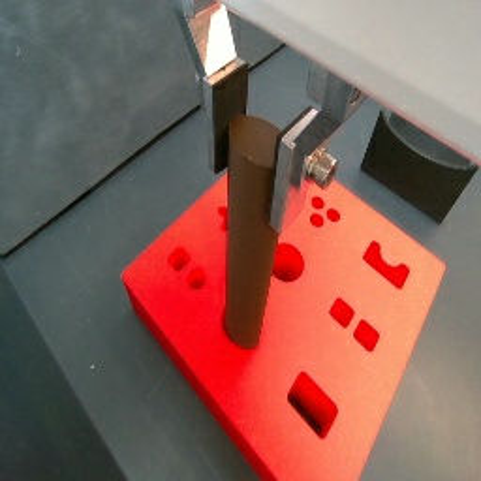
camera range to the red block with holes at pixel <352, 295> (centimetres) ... 27
